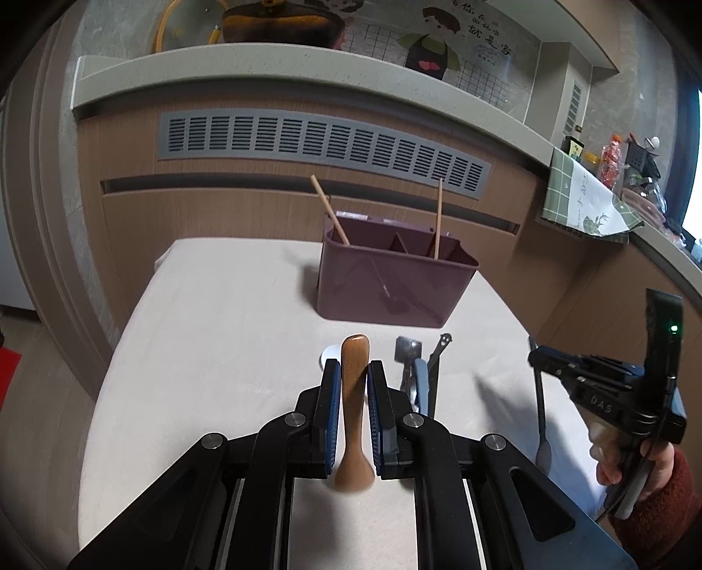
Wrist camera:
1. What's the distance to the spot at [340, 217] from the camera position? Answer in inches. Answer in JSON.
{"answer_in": 12.7}
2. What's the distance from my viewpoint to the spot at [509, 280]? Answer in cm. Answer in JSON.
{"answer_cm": 63.3}
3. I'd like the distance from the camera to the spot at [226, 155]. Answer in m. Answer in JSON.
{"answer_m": 0.345}
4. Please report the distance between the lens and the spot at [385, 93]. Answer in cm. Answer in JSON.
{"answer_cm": 31.1}
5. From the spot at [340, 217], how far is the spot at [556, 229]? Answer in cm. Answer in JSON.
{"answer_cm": 61.6}
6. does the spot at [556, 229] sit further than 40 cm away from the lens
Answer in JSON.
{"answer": true}
